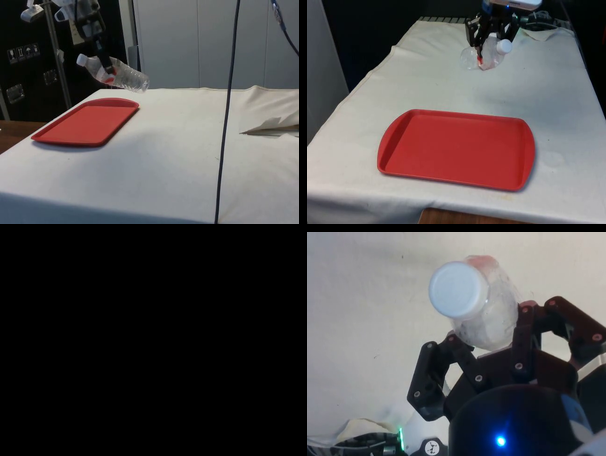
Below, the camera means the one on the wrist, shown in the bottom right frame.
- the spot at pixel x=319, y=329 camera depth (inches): 20.0
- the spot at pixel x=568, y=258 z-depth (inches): 19.6
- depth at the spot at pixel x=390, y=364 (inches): 24.8
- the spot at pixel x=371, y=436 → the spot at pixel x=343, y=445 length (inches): 4.3
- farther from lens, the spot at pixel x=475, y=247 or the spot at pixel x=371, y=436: spot at pixel x=371, y=436
